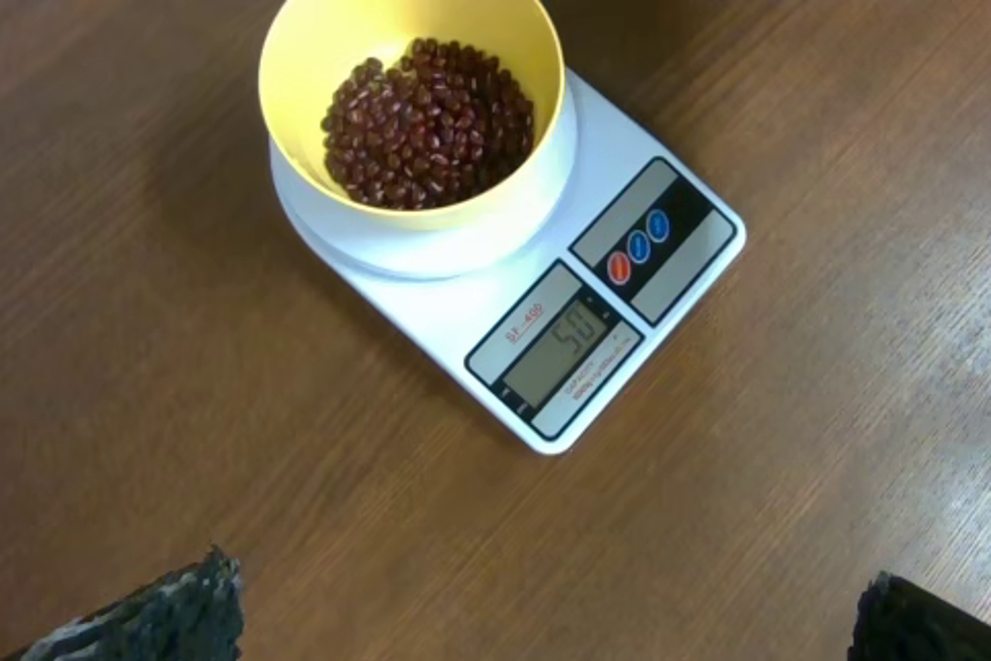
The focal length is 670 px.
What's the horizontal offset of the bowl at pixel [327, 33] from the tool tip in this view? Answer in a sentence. I need to move sideways to line up with the bowl at pixel [327, 33], and the move is 9.9 cm to the left.
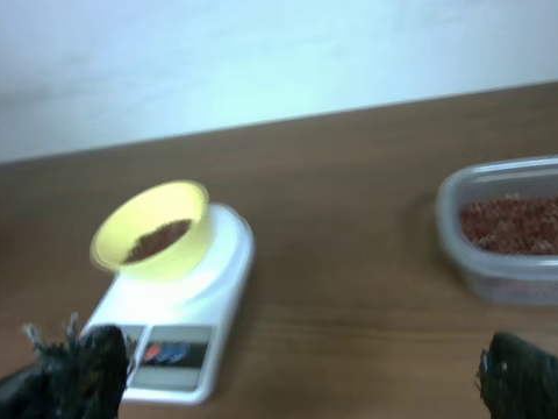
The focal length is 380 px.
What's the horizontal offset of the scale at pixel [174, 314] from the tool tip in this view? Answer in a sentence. I need to move sideways to line up with the scale at pixel [174, 314], and the move is 13.0 cm to the left.
